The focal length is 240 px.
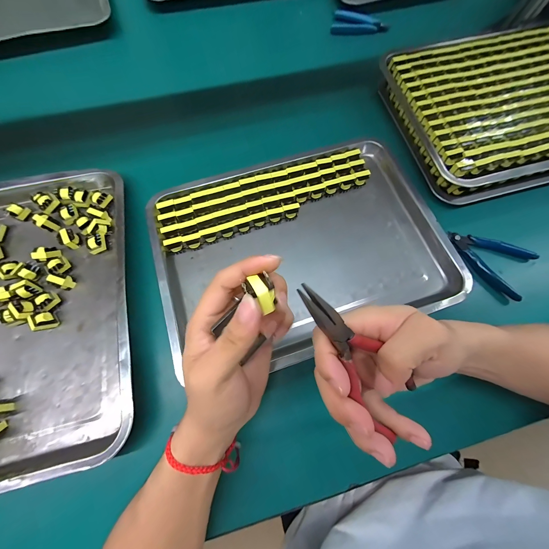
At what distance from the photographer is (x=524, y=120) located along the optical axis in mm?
365

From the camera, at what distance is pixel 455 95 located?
379 mm

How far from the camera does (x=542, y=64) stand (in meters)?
0.397

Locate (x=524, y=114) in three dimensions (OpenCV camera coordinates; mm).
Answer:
(387, -248, 372)

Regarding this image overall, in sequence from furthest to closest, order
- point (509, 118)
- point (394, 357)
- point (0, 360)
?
1. point (509, 118)
2. point (0, 360)
3. point (394, 357)

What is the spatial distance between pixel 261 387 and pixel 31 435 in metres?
0.285

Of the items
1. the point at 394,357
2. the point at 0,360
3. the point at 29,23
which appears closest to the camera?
the point at 394,357

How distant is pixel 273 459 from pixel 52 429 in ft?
0.831

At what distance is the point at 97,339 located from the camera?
0.301 m

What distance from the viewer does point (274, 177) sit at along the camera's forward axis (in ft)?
1.191

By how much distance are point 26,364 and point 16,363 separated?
0.014 meters

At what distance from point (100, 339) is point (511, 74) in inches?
28.95

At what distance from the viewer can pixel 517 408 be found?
0.884 ft

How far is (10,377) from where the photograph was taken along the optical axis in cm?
29.6

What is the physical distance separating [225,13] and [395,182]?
0.567 m

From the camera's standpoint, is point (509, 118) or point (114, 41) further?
point (114, 41)

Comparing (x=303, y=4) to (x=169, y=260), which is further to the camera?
(x=303, y=4)

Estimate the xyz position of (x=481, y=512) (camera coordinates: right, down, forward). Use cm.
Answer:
(22.0, 25.4, 25.6)

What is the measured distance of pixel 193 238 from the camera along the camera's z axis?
330 millimetres

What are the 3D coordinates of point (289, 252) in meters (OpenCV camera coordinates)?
(0.023, -0.033, 0.358)

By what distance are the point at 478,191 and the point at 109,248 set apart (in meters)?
0.557

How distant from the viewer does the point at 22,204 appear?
34.8 centimetres

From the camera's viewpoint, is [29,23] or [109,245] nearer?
[109,245]
